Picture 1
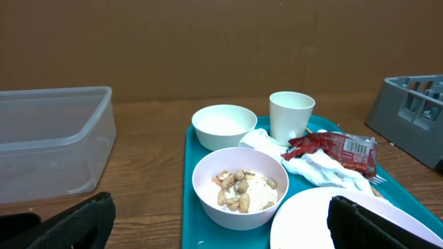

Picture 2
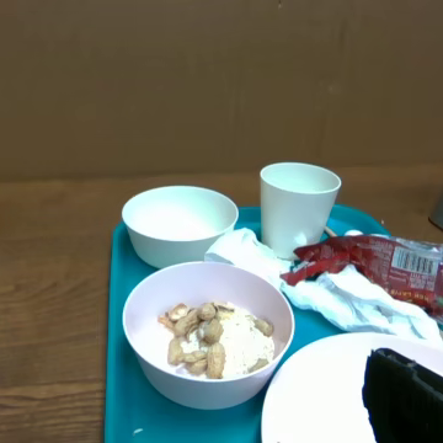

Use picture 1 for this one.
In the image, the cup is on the right.
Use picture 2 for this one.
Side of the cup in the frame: right.
